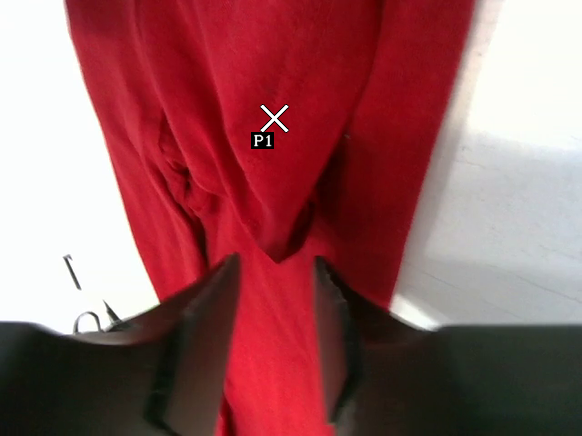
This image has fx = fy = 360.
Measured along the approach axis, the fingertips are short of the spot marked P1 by 0.7 inches.
